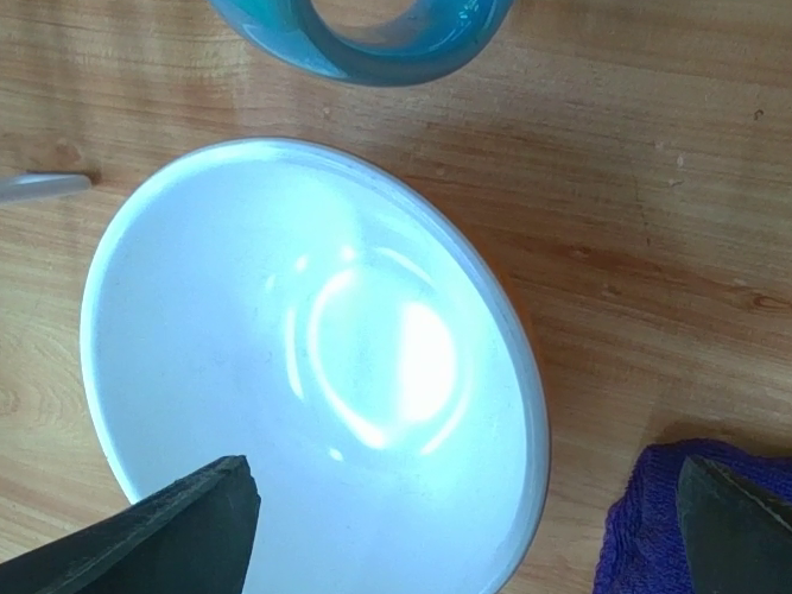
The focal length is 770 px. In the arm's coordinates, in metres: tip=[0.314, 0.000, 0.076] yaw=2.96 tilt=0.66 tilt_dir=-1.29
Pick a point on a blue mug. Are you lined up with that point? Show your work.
Blue mug: at (406, 50)
Spot straight below the gripper: (504, 429)
Error right in the picture ≈ -0.012 m
Error up in the picture ≈ 0.078 m
Picture right, in the arm's axes = (cos(yaw), sin(yaw)) = (cos(2.96), sin(2.96)) = (-0.984, 0.181)
Picture up, in the arm's axes = (-sin(yaw), cos(yaw)) = (-0.181, -0.984)
Move = error right × picture right + error up × picture up = -0.012 × (-0.984, 0.181) + 0.078 × (-0.181, -0.984) = (-0.002, -0.079) m
Target = tip + move = (0.314, 0.000) + (-0.002, -0.079) = (0.312, -0.079) m
Length of the move = √((-0.002)² + (-0.079)²) = 0.079 m
Lined up (within 0.02 m)? 0.079 ≥ 0.02, so no
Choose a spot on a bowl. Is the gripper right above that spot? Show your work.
Bowl: at (305, 341)
Spot straight below the gripper: (504, 429)
Error right in the picture ≈ -0.068 m
Error up in the picture ≈ 0.009 m
Picture right, in the arm's axes = (cos(yaw), sin(yaw)) = (cos(2.96), sin(2.96)) = (-0.984, 0.181)
Picture up, in the arm's axes = (-sin(yaw), cos(yaw)) = (-0.181, -0.984)
Move = error right × picture right + error up × picture up = -0.068 × (-0.984, 0.181) + 0.009 × (-0.181, -0.984) = (0.065, -0.021) m
Target = tip + move = (0.314, 0.000) + (0.065, -0.021) = (0.379, -0.021) m
Length of the move = √(0.065² + (-0.021)²) = 0.068 m
Lined up (within 0.02 m)? 0.068 ≥ 0.02, so no
